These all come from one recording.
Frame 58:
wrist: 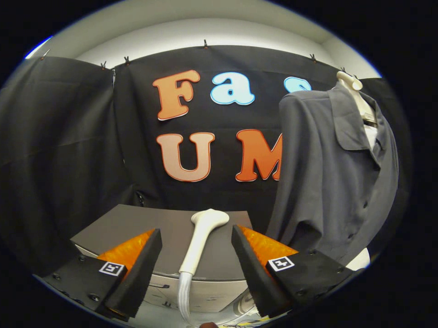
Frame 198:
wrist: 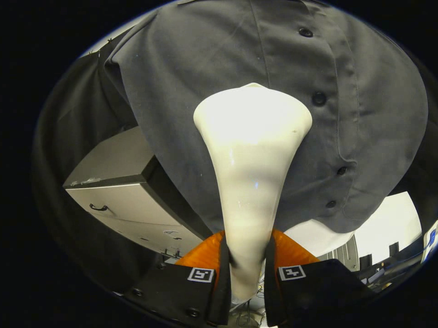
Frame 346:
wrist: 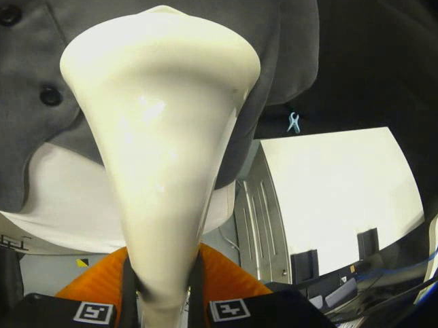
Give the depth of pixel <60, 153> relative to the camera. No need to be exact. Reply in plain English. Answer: Its depth is about 15 centimetres.
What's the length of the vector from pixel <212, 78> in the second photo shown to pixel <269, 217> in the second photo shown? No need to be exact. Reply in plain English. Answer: 14 centimetres or so.
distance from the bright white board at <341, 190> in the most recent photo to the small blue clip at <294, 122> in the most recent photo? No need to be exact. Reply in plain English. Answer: Straight line: 66 centimetres.
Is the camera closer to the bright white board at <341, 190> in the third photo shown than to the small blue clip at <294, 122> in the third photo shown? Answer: Yes.
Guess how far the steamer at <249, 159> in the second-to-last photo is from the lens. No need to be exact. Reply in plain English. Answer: I'd estimate 10 centimetres.
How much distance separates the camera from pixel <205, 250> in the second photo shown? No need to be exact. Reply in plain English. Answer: I'd estimate 9 centimetres.
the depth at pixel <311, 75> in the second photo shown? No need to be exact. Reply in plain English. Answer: 9 centimetres from the camera.
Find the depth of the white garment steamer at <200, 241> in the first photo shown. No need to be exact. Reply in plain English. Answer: The camera is 30 centimetres from the white garment steamer at <200, 241> in the first photo shown.
